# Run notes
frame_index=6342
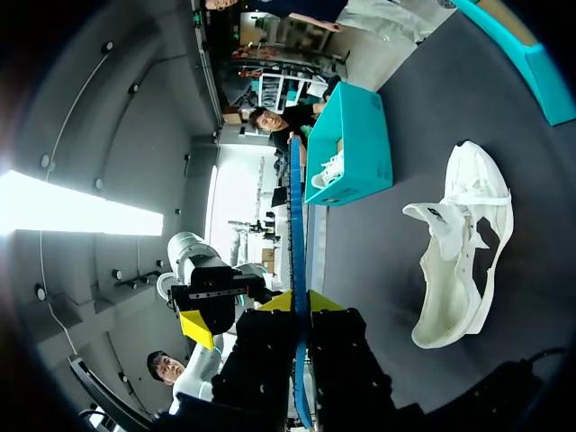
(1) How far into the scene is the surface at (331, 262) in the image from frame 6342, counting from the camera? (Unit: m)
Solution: 0.810m
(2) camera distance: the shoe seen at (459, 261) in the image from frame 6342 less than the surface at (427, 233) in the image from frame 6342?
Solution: yep
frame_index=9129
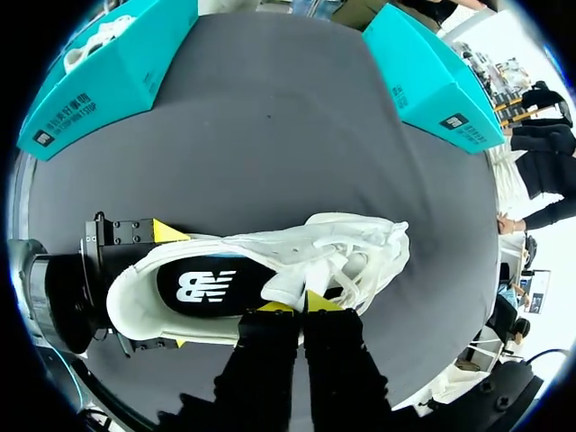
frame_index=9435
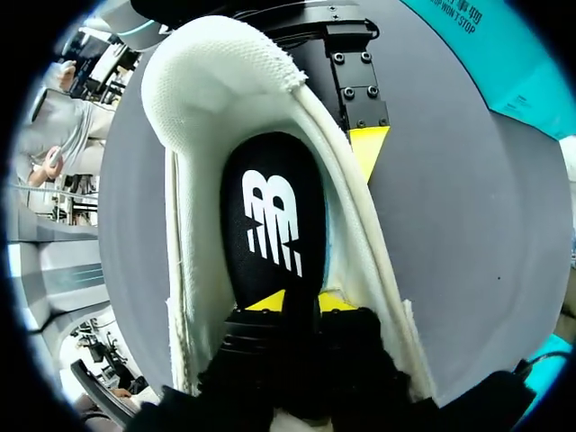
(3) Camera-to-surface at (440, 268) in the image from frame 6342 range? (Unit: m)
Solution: 0.194m
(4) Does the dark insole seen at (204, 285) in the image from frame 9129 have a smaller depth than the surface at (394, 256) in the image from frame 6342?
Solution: yep
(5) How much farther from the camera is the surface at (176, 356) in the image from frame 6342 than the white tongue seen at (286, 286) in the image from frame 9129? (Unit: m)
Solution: 2.938m
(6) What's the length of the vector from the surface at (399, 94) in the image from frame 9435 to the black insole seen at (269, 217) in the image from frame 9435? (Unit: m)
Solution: 0.147m
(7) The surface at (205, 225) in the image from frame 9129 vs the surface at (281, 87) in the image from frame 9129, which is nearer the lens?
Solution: the surface at (205, 225) in the image from frame 9129
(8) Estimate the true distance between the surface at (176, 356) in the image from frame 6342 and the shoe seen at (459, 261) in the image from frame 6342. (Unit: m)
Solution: 5.581m
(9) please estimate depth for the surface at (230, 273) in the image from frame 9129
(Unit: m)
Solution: 0.154m
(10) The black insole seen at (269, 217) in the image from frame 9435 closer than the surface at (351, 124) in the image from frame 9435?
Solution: nope
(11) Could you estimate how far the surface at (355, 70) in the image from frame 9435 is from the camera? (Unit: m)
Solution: 0.067m
